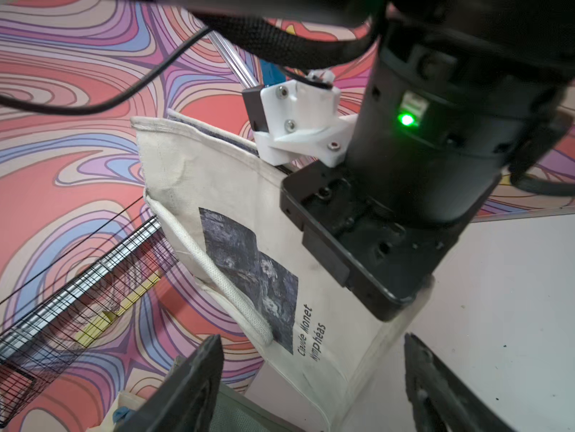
OK, so which way does the canvas tote bag @ (195, 168) need to be slid to line up with the gripper, left or right in this view?
right
Starting at the canvas tote bag @ (195, 168) in the picture, would you move down or up to reach the olive bag @ (240, 415)?
down
Going by the photo, to move the lit green light @ (407, 120) to where the canvas tote bag @ (195, 168) is, would you go right or left?
left
In the image, is the lit green light @ (407, 120) down or up with respect to the olive bag @ (240, 415)?
up
hey, in this photo is the olive bag @ (240, 415) on the left or right side of the lit green light @ (407, 120)?
left
